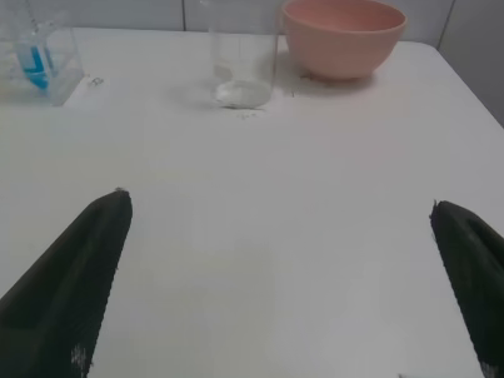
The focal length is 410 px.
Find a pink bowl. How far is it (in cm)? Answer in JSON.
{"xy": [345, 20], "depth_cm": 54.4}
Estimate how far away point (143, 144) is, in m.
0.39
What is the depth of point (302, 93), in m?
0.48
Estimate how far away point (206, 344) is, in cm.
24.2
